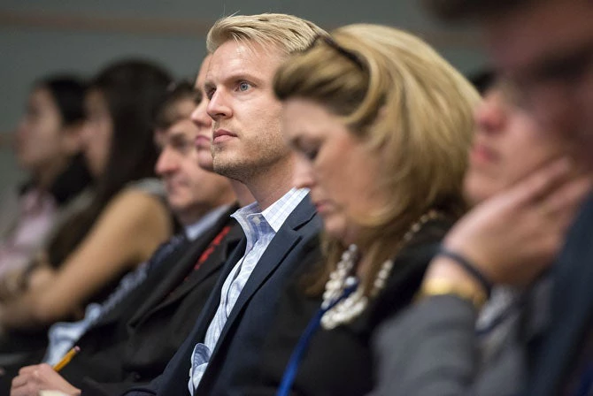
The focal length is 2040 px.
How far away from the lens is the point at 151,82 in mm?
7762

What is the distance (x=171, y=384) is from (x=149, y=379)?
25.3 inches

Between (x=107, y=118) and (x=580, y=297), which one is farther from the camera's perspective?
(x=107, y=118)

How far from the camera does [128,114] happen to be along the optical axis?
25.3 feet

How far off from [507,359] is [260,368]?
3.36 feet

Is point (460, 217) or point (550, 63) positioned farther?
point (460, 217)

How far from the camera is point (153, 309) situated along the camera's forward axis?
5.24m

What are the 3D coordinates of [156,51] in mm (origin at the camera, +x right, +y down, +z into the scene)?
(-771, -805, 11203)

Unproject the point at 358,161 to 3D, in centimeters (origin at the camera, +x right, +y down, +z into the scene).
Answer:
(10, -6, 314)

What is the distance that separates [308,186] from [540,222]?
860 millimetres

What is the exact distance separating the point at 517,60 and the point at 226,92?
244 centimetres

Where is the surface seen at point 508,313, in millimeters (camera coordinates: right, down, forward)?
(272, 148, 2611)

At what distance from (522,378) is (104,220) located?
509cm

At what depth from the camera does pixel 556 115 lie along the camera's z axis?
2316 mm

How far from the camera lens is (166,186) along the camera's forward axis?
21.1ft

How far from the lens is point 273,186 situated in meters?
4.59

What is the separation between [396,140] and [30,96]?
708cm

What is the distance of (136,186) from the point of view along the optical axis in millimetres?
7504

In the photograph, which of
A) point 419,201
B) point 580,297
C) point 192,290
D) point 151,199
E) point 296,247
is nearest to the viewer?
point 580,297

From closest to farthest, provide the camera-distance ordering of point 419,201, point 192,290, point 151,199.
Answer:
point 419,201 < point 192,290 < point 151,199

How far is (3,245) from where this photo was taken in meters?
9.40

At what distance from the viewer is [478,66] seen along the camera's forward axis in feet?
35.4

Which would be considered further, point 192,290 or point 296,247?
point 192,290
